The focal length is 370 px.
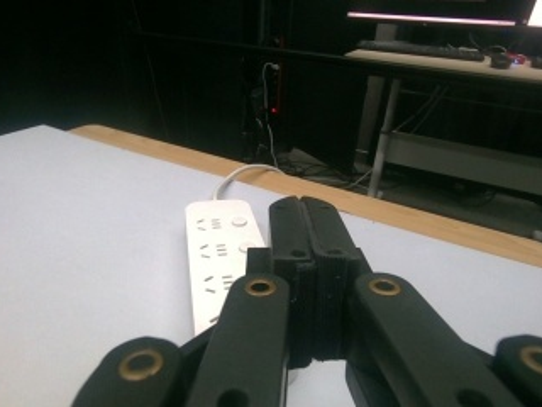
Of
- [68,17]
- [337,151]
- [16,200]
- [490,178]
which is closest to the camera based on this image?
[16,200]

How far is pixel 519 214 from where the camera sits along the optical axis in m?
1.825

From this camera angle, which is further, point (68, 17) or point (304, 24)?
point (304, 24)

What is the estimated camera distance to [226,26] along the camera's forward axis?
1743 millimetres

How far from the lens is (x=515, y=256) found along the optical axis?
425mm

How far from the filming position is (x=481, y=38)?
1416mm

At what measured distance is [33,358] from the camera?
0.243 m

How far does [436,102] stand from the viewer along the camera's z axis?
1.759 metres

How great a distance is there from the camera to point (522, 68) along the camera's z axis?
1.167 meters

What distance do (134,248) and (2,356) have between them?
13.9cm

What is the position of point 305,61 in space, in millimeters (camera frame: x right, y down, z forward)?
(108, -443, 1154)

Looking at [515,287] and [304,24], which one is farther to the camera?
[304,24]

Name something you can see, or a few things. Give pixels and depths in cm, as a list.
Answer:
- strip (217, 255): 30.7 cm

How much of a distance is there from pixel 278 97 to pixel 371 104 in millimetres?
505

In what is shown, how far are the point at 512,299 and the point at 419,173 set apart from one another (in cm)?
185.0

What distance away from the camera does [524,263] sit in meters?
0.382

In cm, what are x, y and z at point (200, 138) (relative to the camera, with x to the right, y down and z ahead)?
(-42.2, -39.1, 219.5)

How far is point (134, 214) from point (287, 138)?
176.7 cm
